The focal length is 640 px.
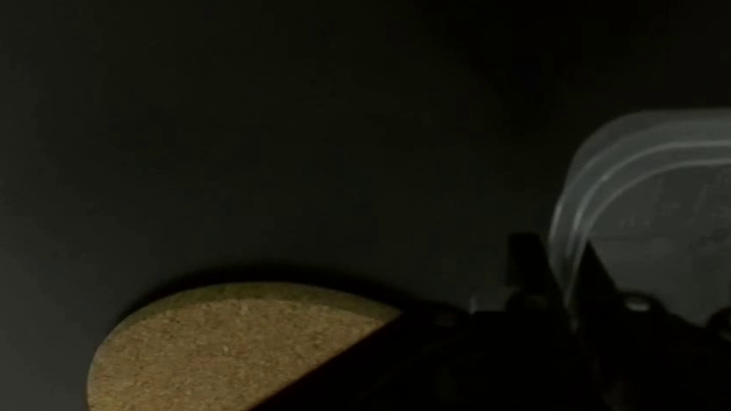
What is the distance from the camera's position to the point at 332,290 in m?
0.229

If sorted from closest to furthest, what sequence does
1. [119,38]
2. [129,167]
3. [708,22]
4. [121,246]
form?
[708,22], [119,38], [129,167], [121,246]

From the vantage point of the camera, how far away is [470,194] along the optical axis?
0.197 metres

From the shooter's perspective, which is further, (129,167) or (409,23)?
(129,167)

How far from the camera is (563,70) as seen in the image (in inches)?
6.61

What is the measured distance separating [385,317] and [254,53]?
0.336ft

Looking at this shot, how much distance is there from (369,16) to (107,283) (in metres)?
0.145

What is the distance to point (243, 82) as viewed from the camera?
18.4cm

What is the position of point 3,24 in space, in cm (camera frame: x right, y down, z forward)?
(-9.5, -4.8, 18.3)

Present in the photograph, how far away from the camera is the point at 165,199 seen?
8.48 inches

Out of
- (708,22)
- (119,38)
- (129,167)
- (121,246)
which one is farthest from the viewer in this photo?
(121,246)

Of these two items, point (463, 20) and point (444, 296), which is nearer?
point (463, 20)

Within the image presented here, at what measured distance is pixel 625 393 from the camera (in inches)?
4.35

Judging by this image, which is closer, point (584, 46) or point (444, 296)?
point (584, 46)

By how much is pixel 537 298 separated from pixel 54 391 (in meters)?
0.245

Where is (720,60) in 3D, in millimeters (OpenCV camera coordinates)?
(92, -38, 160)

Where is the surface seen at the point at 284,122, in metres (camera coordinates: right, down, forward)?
(-0.023, -0.024, 0.190)

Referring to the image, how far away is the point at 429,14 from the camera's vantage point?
164 mm

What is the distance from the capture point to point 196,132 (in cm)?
19.7

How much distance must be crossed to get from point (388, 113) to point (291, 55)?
0.101 ft

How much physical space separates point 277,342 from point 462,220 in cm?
8.7

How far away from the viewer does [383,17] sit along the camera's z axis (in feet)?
0.545

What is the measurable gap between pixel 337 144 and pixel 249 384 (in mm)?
118
